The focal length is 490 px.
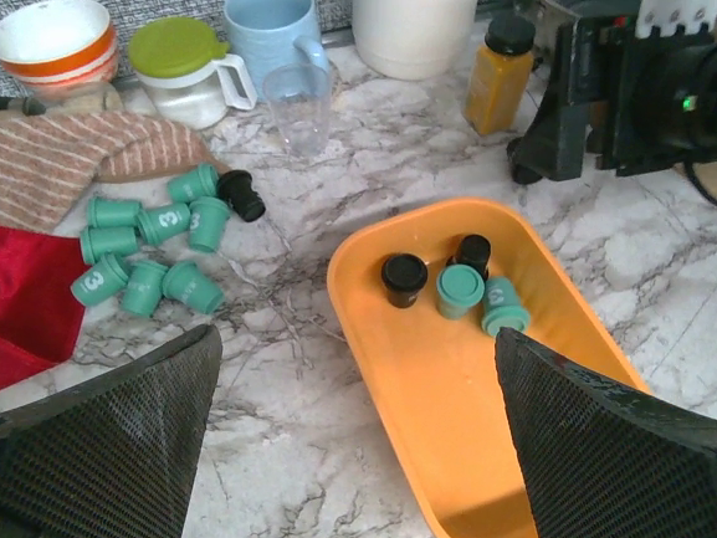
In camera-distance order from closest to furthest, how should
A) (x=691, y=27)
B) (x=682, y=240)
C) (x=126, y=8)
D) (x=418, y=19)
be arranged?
(x=691, y=27), (x=682, y=240), (x=418, y=19), (x=126, y=8)

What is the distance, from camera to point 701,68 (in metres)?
0.261

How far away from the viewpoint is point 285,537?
1.054 feet

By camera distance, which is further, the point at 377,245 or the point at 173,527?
the point at 377,245

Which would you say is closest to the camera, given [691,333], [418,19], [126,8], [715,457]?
[715,457]

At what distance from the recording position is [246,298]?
0.415 metres

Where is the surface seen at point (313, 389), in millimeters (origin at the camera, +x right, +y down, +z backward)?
(-34, 93, -374)

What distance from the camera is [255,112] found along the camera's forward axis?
0.530 metres

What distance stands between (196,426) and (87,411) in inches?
1.97

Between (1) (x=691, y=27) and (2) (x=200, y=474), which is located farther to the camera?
(2) (x=200, y=474)

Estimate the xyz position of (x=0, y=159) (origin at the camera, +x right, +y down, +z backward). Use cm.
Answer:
(-32.0, -9.8, -43.4)

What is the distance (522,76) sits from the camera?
17.94 inches

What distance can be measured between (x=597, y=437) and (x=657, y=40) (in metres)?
0.298

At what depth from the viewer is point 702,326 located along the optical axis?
0.398m

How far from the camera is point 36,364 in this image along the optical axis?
36.2 cm

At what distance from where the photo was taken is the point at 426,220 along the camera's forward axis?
38.5cm

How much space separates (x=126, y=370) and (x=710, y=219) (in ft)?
1.715

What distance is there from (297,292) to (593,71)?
27.1cm

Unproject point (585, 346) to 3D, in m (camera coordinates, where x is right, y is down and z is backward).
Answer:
(0.161, 0.054, -0.340)

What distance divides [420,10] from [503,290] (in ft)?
0.976

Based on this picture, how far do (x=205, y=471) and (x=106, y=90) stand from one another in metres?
0.367

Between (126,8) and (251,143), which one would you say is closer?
(251,143)

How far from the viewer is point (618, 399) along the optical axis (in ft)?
0.288
